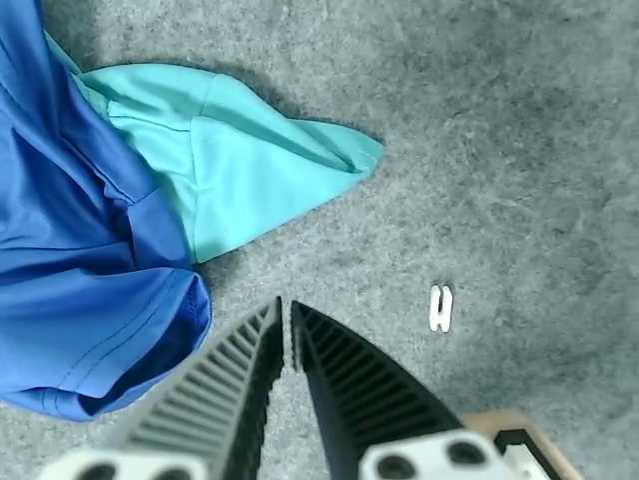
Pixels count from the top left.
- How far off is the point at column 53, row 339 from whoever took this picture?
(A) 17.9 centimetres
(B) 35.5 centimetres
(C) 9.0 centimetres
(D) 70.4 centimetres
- A
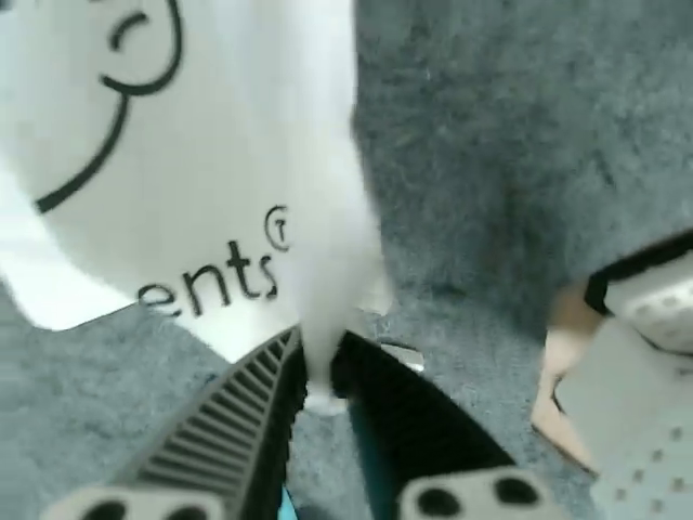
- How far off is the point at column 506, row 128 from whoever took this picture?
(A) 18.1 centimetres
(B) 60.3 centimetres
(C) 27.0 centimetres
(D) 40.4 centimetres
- A
